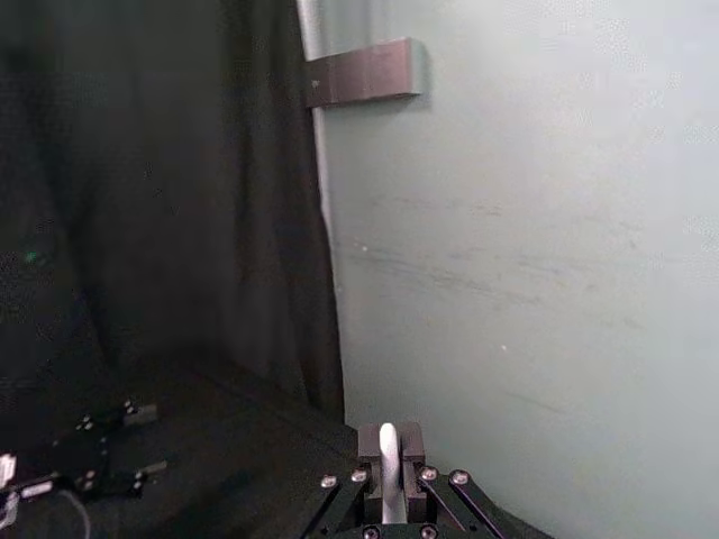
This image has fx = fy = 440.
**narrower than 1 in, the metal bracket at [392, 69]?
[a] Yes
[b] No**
[b]

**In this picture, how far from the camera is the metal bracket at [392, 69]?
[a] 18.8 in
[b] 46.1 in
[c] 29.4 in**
[c]

